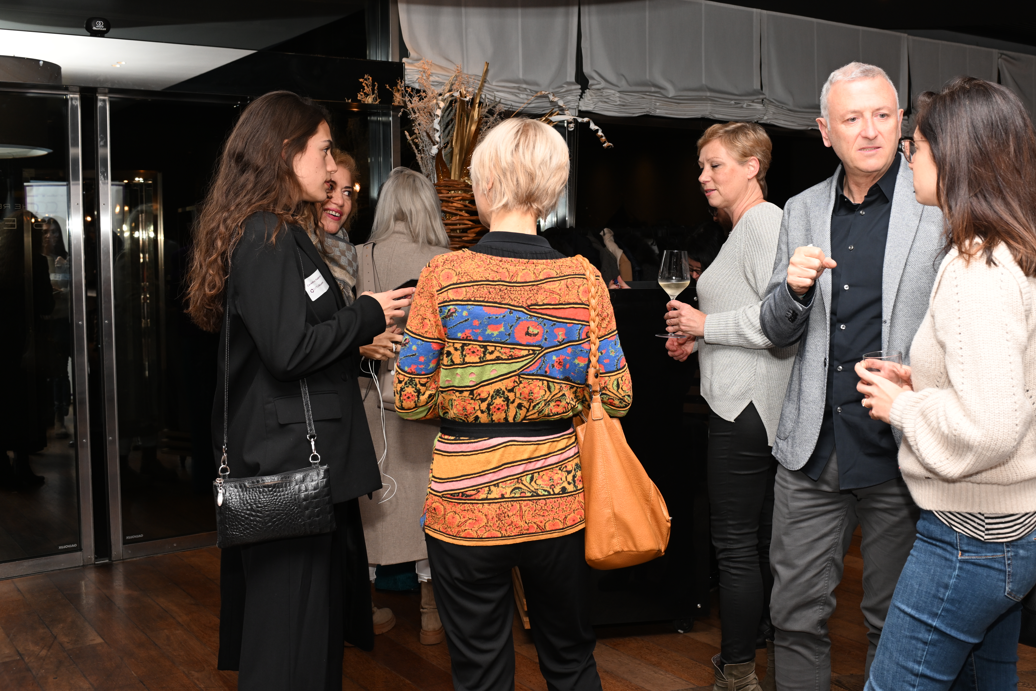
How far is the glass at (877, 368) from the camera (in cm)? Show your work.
Endpoints: (861, 360), (902, 360)
Real size ≈ 7.5 cm
Size in pixels = 902 - 861 = 41 px
Focal length ≈ 1880 px
Depth = focal length × real size / size in pixels = 1880 × 7.5 / 41 = 343.9 cm
